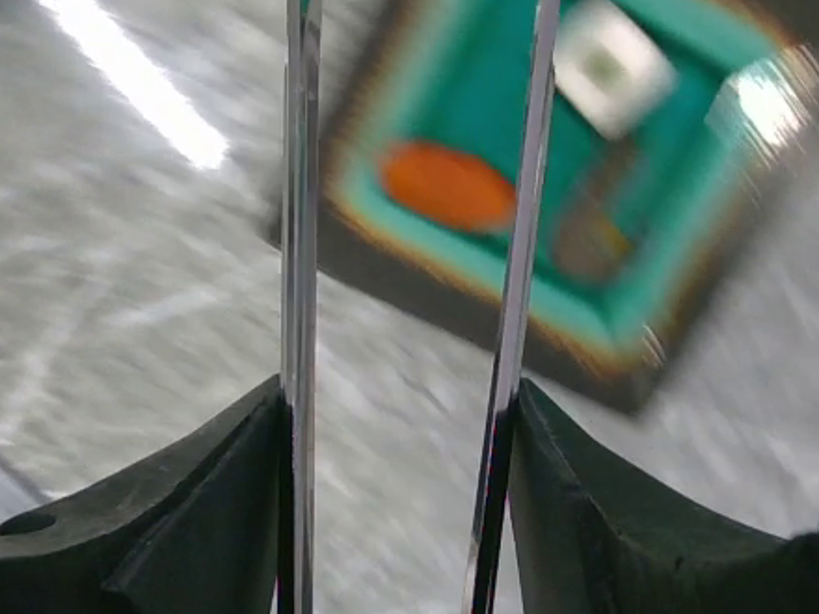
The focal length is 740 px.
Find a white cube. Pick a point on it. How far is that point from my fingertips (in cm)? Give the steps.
Where the fingertips would meet: at (398, 391), depth ~ 14.9 cm
White cube: at (617, 75), depth ~ 30.4 cm
Forward = object depth - fingertip depth = 30.4 - 14.9 = 15.5 cm
Right of the fingertips ~ 8.5 cm
Down from the fingertips ~ -11.2 cm
Distance = sqrt(forward**2 + right**2 + down**2) = sqrt(15.5**2 + 8.5**2 + (-11.2)**2) = 20.9 cm
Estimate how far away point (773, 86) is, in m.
0.320
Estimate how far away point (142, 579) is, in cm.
6.9
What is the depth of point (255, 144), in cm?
34.9
